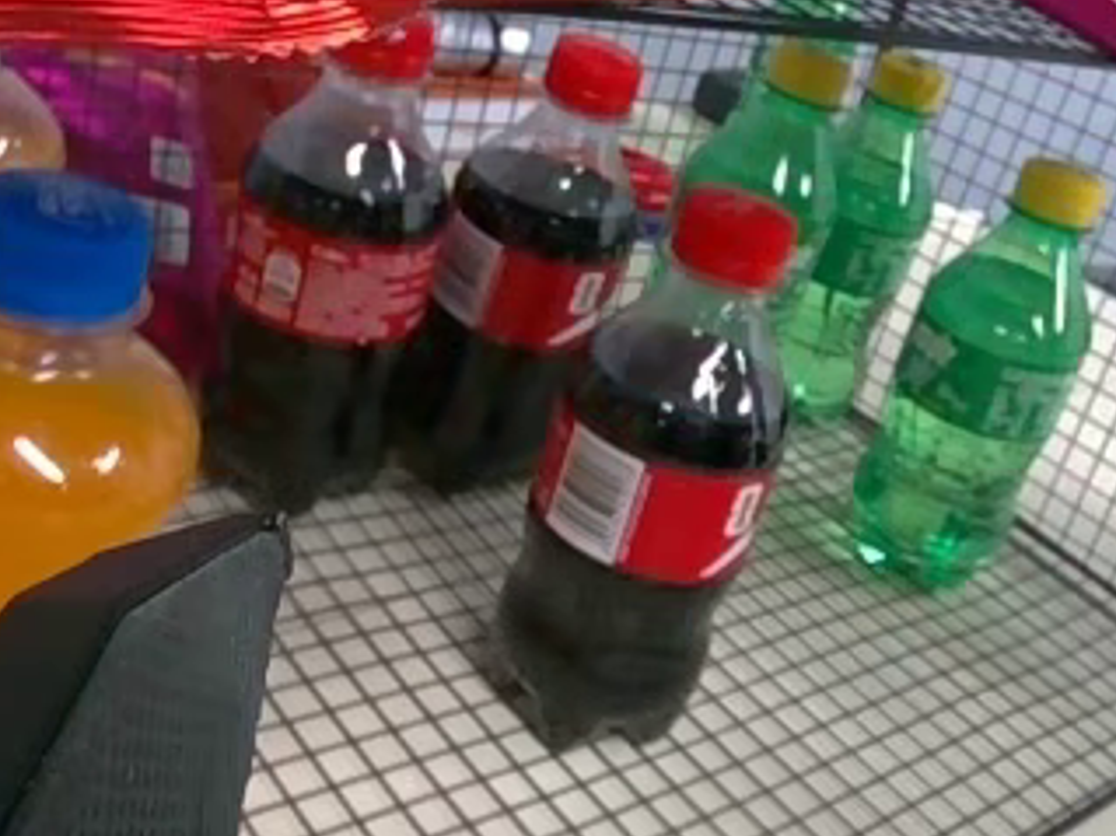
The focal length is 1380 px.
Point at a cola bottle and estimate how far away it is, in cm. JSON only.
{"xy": [540, 236], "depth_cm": 40.6}
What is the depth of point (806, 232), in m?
0.487
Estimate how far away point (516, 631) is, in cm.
36.4
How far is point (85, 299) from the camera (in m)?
0.216
